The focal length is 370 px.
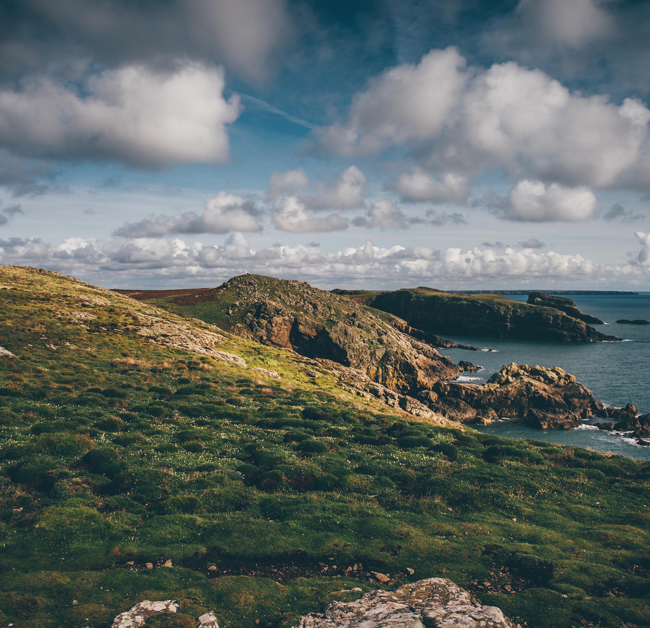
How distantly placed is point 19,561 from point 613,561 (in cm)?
2177

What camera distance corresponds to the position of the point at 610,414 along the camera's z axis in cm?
7938

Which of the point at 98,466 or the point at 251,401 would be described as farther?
the point at 251,401

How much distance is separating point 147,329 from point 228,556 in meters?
48.2

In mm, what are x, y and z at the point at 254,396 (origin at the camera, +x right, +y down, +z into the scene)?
(-6910, 8055, 36438)

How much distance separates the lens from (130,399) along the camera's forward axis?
98.7 ft

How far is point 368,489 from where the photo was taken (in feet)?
67.1

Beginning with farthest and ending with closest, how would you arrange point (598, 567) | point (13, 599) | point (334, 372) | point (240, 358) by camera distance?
point (334, 372)
point (240, 358)
point (598, 567)
point (13, 599)

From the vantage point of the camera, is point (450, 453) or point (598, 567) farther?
point (450, 453)

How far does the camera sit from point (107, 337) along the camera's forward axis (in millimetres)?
48906

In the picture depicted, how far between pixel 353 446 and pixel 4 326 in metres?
43.7

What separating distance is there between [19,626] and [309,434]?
19199 millimetres

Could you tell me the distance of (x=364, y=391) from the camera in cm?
5756

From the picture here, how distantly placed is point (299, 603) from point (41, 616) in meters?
7.05

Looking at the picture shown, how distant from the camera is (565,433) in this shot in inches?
2854

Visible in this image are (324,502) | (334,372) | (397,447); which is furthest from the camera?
(334,372)

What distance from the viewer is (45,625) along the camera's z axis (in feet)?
31.9

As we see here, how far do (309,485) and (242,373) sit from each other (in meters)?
27.1

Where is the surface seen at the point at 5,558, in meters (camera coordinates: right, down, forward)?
(-10.60, 8.12, 12.37)

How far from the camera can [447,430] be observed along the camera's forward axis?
3203 centimetres

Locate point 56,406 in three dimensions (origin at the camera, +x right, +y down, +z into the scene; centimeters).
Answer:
(-1893, 651, 2631)

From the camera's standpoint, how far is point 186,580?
40.7 ft

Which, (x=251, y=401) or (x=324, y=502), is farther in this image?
(x=251, y=401)
